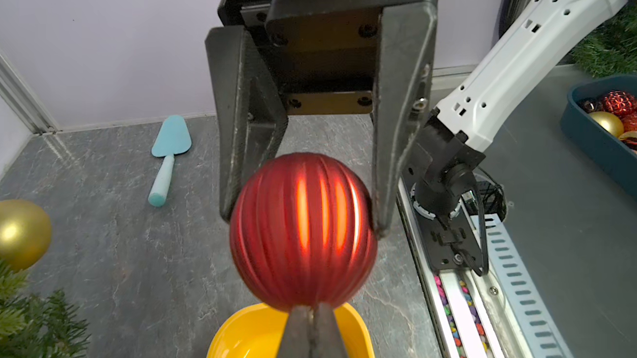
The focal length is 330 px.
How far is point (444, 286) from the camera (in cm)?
41.6
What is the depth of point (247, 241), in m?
0.10
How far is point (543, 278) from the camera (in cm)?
41.3
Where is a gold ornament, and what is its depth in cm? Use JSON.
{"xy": [9, 231], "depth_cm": 25.7}
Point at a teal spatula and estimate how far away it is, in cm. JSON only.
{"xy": [174, 142], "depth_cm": 62.2}
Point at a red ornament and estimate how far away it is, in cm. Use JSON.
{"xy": [301, 235], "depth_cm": 9.5}
